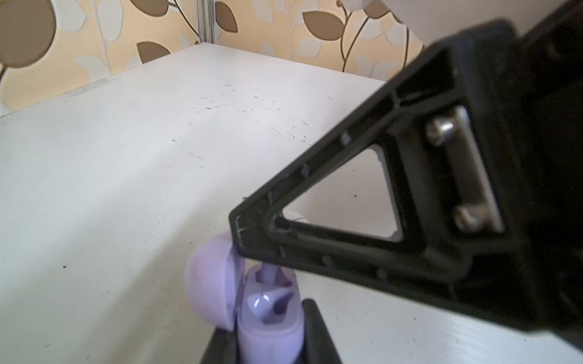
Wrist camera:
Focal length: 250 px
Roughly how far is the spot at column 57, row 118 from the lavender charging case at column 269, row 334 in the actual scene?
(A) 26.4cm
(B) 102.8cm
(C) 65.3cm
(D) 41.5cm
D

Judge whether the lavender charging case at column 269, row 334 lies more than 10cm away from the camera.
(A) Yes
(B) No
B

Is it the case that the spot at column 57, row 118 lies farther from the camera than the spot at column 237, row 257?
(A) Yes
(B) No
A

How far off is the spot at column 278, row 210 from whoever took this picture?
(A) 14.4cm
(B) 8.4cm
B

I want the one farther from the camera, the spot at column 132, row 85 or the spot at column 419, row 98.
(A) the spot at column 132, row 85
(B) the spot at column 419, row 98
A

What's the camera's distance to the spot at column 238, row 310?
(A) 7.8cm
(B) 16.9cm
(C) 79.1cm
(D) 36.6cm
A

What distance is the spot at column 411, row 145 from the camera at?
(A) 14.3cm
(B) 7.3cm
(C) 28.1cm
B

